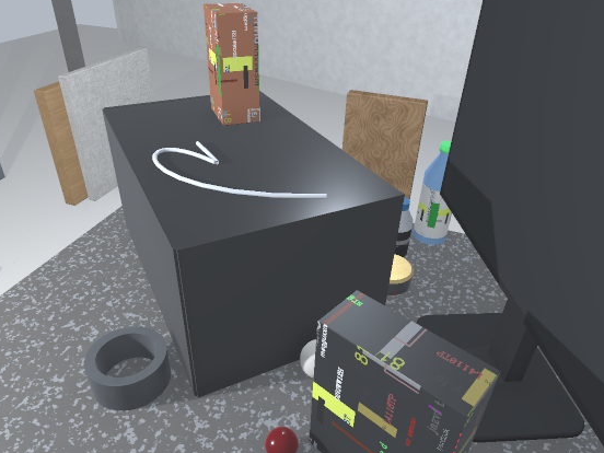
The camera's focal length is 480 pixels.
**Question:** From this vantage point, how far off is the box seen at [395, 406]? Measure in inches. No need to be exact. Spell it out.
**Answer:** seventeen inches

**Question:** Give me the range from the camera to point [432, 316]. Measure in inches. No need to be exact. Spell it out.
**Answer:** thirty inches

**Question:** Which is nearer in depth, point [347, 407] or point [92, 195]?
**Answer:** point [347, 407]

**Question:** farther from camera: point [108, 306] than point [550, 437]?
**Answer:** yes

**Question:** Quick check: how far is the box seen at [395, 406] from point [432, 316]? Measure in inches. No need to be exact. Spell it out.
**Answer:** fourteen inches

**Question:** How far does the camera sit from point [108, 348]? Measure in inches. No need to be exact. Spell it out.
**Answer:** twenty-five inches

